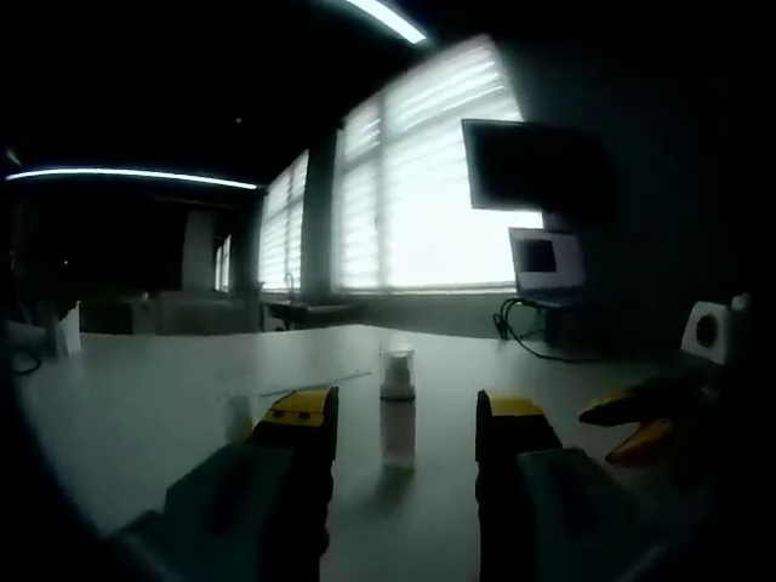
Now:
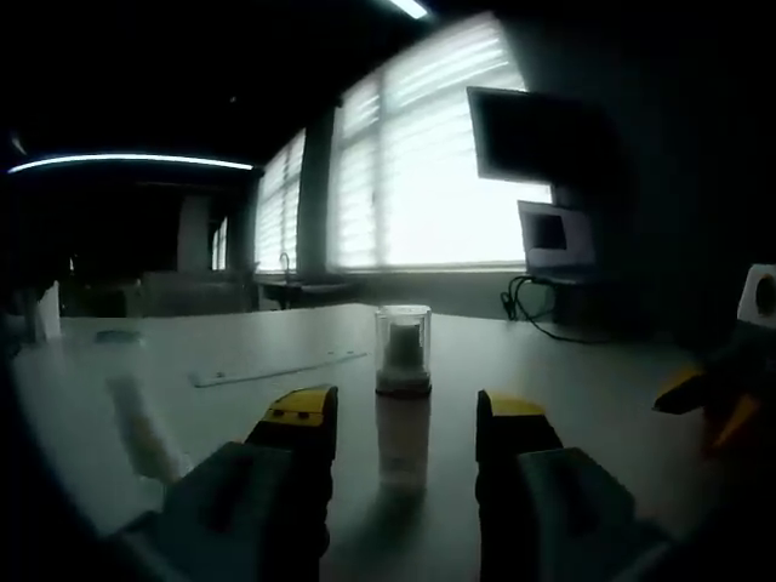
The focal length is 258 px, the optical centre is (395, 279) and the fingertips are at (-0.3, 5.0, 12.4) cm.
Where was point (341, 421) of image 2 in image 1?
[342, 423]
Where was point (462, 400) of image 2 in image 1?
[450, 410]
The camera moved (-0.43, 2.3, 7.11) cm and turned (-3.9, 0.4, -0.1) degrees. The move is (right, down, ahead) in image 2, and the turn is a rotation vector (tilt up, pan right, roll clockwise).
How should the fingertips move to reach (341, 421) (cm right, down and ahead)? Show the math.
Match in image 1: (342, 423)
Lens distortion: too large to triangulate
Depth by eye ≈ 21.8 cm
Right of the camera ≈ -5.2 cm
Down from the camera ≈ 13.7 cm
Offset = (right, down, depth) − fingertips = (-5.2, 13.7, 21.8) − (-0.3, 5.0, 12.4) = (-4.9, 8.7, 9.4) cm
Between the fingers? no
